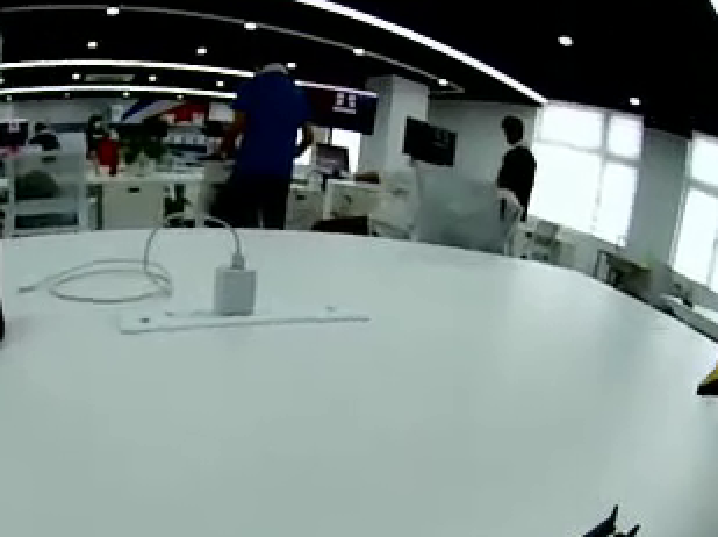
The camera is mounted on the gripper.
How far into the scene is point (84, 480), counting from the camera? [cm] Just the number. 22
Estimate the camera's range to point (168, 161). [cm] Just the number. 373
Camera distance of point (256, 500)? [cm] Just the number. 24
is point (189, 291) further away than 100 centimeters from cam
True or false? False.
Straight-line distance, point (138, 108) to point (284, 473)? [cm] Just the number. 673
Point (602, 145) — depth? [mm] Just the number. 5681
